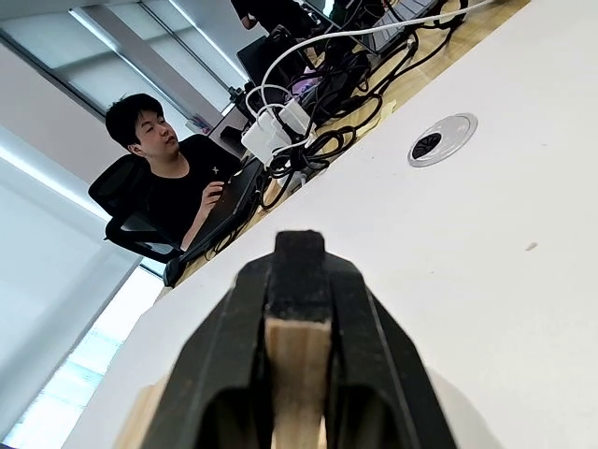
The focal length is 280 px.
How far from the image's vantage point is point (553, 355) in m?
0.105

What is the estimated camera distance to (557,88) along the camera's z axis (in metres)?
0.183

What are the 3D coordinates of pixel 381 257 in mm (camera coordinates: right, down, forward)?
(59, 12, 202)

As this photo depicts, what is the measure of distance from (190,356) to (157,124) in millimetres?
1157

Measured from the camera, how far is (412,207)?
0.213 m

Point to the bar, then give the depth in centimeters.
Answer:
(296, 364), 6.3 centimeters

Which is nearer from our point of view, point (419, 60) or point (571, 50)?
point (571, 50)

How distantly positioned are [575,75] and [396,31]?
0.478 meters

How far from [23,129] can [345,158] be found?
1.719m

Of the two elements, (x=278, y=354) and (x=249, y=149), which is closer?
(x=278, y=354)

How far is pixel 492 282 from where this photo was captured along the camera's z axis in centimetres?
13.8

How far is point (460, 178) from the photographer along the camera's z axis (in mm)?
196

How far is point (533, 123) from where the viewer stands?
0.180m

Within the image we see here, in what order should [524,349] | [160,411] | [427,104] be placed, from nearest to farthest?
1. [160,411]
2. [524,349]
3. [427,104]

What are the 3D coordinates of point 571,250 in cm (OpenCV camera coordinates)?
(11.8, 0.4, 12.2)

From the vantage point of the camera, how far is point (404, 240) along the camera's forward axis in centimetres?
19.7

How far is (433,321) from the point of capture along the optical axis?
0.147m
